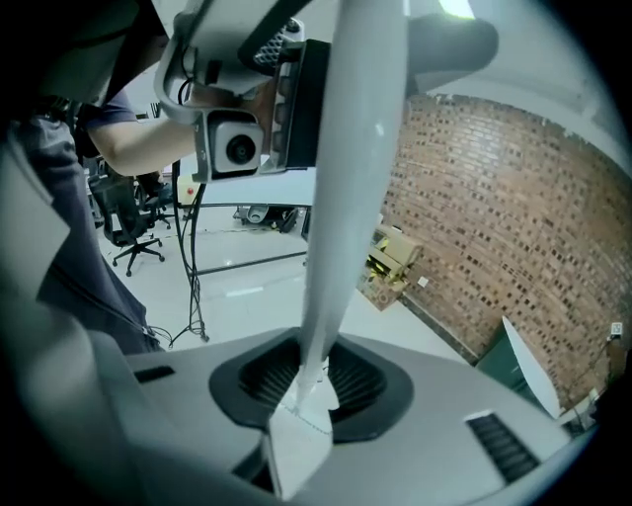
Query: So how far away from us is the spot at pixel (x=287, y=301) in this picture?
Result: 49.2 inches
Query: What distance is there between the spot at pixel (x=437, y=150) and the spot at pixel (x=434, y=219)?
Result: 27.4 inches
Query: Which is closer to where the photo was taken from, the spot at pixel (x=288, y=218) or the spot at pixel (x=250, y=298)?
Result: the spot at pixel (x=250, y=298)
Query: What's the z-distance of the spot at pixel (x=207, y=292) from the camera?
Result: 42.8 inches
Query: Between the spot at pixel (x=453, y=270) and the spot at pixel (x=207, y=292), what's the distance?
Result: 87.5 inches
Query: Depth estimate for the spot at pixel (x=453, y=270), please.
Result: 43.1 inches
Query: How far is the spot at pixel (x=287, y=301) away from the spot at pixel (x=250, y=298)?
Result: 12.8 inches
